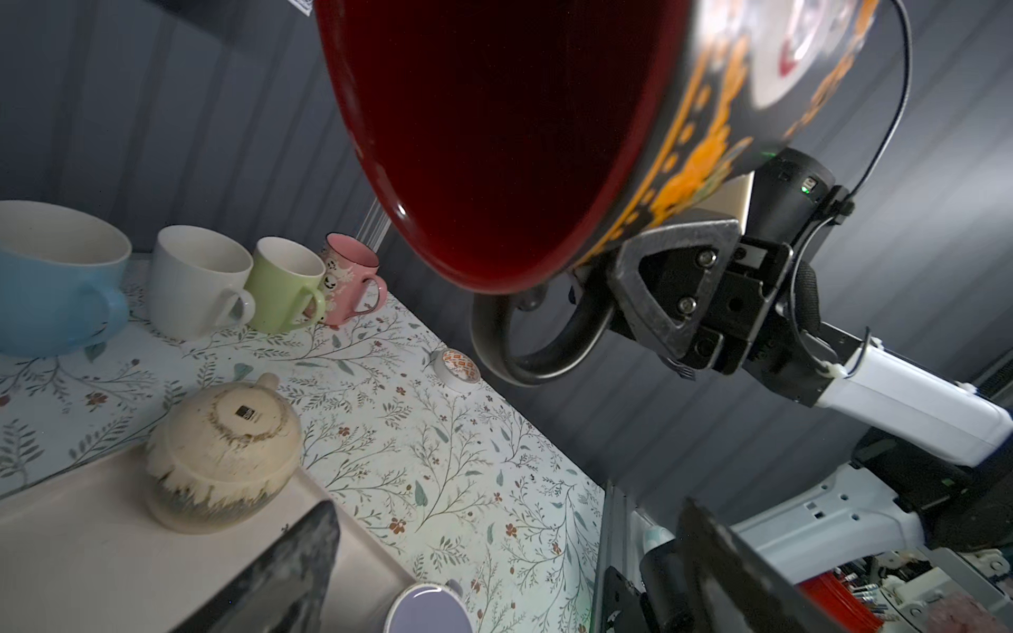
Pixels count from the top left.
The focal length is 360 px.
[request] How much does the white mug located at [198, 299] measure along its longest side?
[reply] 0.118 m
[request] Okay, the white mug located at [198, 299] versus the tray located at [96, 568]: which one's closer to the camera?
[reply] The tray
